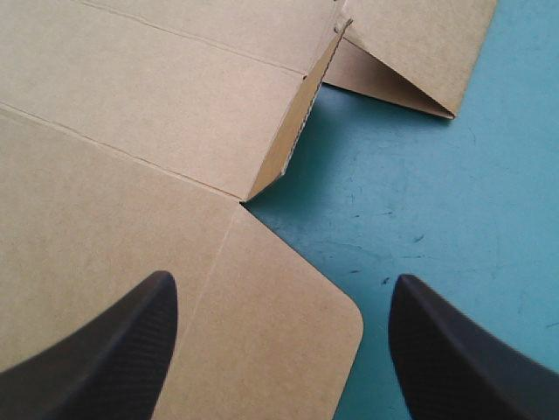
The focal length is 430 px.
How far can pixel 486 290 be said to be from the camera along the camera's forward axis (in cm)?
25.3

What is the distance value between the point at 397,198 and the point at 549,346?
11.6 cm

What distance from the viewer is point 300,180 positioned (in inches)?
11.18

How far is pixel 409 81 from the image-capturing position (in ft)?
0.86

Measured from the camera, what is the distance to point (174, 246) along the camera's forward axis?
0.29m

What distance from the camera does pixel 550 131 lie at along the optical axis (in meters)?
0.27

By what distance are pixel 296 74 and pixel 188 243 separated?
13.7 cm

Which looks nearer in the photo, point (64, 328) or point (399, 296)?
point (399, 296)

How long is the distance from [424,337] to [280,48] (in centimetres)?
25.0

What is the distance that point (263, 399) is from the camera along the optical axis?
0.852 feet

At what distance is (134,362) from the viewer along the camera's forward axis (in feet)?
0.30

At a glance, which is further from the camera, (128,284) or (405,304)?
(128,284)

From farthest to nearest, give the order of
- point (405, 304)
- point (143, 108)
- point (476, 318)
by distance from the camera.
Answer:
point (143, 108)
point (476, 318)
point (405, 304)

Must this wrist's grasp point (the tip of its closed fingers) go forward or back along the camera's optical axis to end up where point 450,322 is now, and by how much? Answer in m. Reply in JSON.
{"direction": "back", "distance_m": 0.030}

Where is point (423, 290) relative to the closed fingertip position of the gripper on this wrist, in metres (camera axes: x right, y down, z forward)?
(0.034, -0.007, -0.015)

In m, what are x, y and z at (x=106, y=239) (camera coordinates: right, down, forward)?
(-0.117, 0.034, 0.294)

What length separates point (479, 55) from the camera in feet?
0.93

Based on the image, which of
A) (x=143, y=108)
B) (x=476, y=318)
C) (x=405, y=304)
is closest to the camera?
(x=405, y=304)

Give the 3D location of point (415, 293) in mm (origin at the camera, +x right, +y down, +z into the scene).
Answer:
(33, 25, 105)

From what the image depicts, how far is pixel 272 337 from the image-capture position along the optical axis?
0.872 feet

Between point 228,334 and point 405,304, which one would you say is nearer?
point 405,304

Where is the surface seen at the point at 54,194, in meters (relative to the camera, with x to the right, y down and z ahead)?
(-0.158, 0.003, 0.307)

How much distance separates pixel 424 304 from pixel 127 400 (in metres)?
0.07

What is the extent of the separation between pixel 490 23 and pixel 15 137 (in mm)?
343

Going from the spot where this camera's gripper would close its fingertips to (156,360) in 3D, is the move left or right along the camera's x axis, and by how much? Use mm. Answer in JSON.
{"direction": "left", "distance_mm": 31}

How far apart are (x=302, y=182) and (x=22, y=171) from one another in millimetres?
204

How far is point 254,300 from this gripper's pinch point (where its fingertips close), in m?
0.15
